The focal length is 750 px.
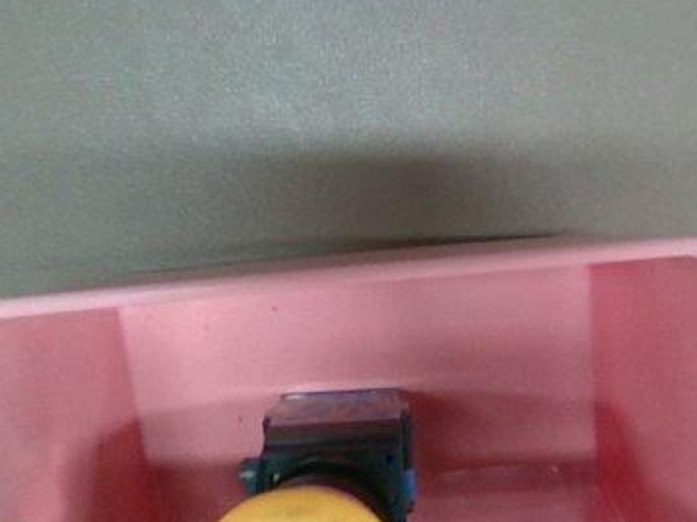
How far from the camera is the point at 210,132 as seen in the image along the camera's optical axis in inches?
8.00

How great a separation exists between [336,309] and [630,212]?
8.5cm

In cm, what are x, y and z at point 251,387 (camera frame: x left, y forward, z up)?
(2.6, 21.2, -3.5)

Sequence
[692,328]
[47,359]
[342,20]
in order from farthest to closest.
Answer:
[342,20]
[47,359]
[692,328]

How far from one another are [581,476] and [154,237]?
139 mm

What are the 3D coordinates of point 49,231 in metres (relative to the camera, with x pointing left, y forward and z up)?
(0.076, 0.208, 0.007)

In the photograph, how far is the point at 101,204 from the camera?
207 millimetres

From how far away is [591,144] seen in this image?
7.86 inches

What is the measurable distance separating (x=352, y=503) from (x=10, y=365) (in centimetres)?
7.4

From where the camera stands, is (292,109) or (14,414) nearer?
(14,414)

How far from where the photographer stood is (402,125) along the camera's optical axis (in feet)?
0.659

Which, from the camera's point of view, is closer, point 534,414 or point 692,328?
point 692,328

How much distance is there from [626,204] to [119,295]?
0.133 meters

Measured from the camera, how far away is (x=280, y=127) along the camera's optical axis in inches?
7.96

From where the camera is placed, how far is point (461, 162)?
0.202 meters

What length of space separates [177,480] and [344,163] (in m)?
0.100

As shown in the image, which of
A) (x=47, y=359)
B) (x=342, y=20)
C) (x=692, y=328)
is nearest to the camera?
(x=692, y=328)

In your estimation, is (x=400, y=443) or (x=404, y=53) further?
(x=404, y=53)

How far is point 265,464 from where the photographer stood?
6.45 inches

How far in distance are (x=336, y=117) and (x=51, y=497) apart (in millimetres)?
112

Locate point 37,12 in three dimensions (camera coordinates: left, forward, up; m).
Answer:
(0.074, 0.201, 0.060)

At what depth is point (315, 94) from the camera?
0.659ft

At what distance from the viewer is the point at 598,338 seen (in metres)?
0.203
